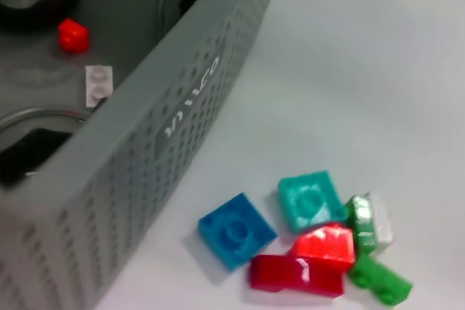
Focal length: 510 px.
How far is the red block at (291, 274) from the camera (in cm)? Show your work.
True size: about 4.9 cm
Opposite edges: (250, 271), (342, 279)
Size in pixels = sqrt((342 - 250)^2 + (279 - 271)^2) = 92 px
Depth = focal length * true size / size in pixels = 510 * 4.9 / 92 = 27.2 cm
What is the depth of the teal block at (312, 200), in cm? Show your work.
True size: about 3.4 cm
Opposite edges: (283, 207), (337, 195)
Size in pixels = sqrt((337 - 283)^2 + (207 - 195)^2) = 55 px
Depth = focal length * true size / size in pixels = 510 * 3.4 / 55 = 31.5 cm
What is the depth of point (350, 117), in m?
0.350
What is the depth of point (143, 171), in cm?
19.4
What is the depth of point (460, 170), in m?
0.343
